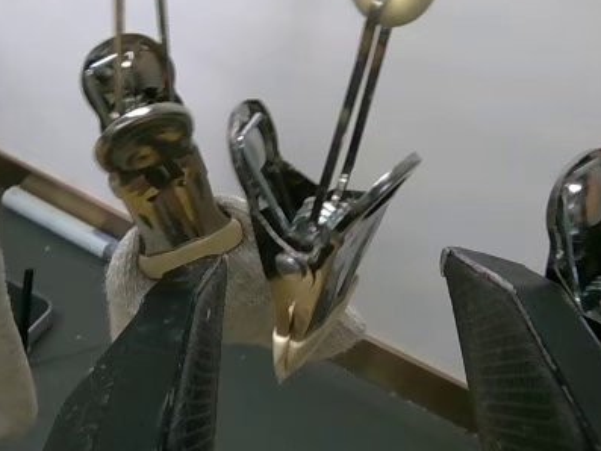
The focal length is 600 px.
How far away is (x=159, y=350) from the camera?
72 mm

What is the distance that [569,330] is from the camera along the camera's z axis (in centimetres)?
7.3

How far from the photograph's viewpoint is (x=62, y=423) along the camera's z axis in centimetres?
6.4

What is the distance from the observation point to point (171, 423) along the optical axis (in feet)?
0.21

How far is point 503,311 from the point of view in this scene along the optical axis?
0.08m

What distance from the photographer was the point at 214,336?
0.09m
